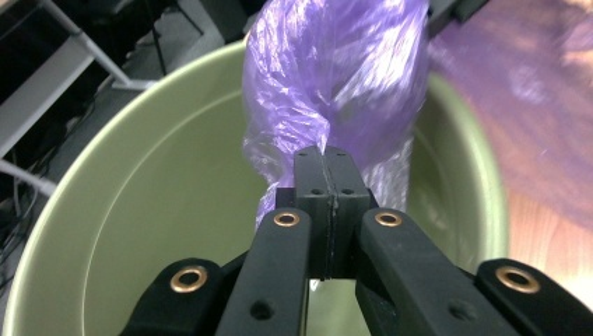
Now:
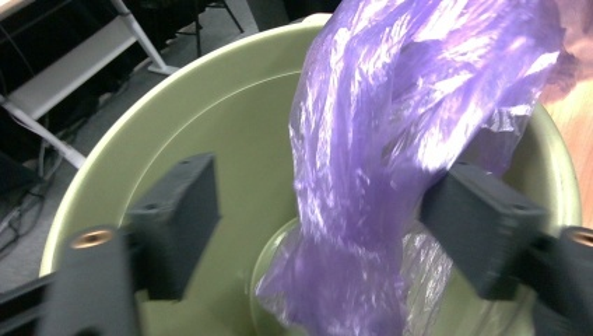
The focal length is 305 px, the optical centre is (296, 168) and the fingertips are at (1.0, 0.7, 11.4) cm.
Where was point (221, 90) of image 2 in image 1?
[172, 121]
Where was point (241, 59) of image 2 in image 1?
[185, 88]
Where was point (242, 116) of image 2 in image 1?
[198, 142]
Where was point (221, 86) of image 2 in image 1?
[171, 117]
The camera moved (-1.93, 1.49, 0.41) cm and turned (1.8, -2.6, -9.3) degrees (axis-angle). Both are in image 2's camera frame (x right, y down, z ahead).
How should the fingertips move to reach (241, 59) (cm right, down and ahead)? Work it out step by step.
Same point in image 1: (185, 88)
Lens distortion: small
Corrected for the turn = (185, 88) rotated by (-1.8, 2.6, 9.3) degrees = (214, 84)
Parallax in x = 214 - 241 = -27 px
Pixels from centre = 214 - 296 = -82 px
Depth = (focal length · move right - pixels from centre · move ahead) / parallax = (305 · (-1.93) - (-82) · 0.41) / (-27) = (-588.65 - (-33.62)) / (-27) = -555.03 / (-27) = 20.6 cm
Right of the camera = (x - centre x) · depth / focal length = (241 - 296) · 20.6 / 305 = -3.7 cm
Down from the camera = (y - centre y) · depth / focal length = (59 - 168) · 20.6 / 305 = -7.4 cm
From the fingertips = (right, down, depth) - fingertips = (-3.7, -7.4, 20.6) - (1.0, 0.7, 11.4) = (-4.7, -8.1, 9.2) cm
Between the fingers? no
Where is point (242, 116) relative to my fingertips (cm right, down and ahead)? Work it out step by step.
Same point in image 1: (198, 142)
Lens distortion: small
Corrected for the turn = (198, 142) rotated by (-1.8, 2.6, 9.3) degrees = (218, 138)
Parallax in x = 218 - 242 = -24 px
Pixels from centre = 218 - 296 = -78 px
Depth = (focal length · move right - pixels from centre · move ahead) / parallax = (305 · (-1.93) - (-78) · 0.41) / (-24) = (-588.65 - (-31.98)) / (-24) = -556.67 / (-24) = 23.2 cm
Right of the camera = (x - centre x) · depth / focal length = (242 - 296) · 23.2 / 305 = -4.1 cm
Down from the camera = (y - centre y) · depth / focal length = (116 - 168) · 23.2 / 305 = -4.0 cm
From the fingertips = (right, down, depth) - fingertips = (-4.1, -4.0, 23.2) - (1.0, 0.7, 11.4) = (-5.1, -4.7, 11.8) cm
Between the fingers? no
